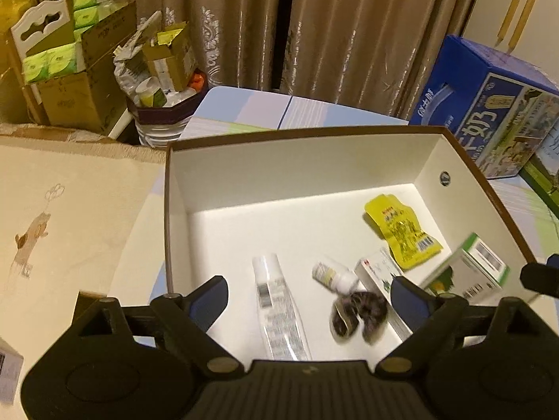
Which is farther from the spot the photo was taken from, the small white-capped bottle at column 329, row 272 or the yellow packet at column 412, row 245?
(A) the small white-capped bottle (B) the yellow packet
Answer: B
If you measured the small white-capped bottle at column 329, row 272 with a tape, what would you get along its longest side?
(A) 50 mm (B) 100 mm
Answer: A
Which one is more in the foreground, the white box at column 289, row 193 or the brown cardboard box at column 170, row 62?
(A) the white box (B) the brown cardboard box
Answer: A
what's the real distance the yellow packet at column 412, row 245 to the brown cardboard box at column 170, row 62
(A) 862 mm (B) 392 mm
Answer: A
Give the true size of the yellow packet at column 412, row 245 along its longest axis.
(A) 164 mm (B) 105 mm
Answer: B
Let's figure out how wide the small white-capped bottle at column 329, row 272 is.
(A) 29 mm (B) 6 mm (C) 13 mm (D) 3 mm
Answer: A
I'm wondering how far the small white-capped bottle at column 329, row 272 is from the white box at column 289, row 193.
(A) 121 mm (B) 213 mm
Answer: A
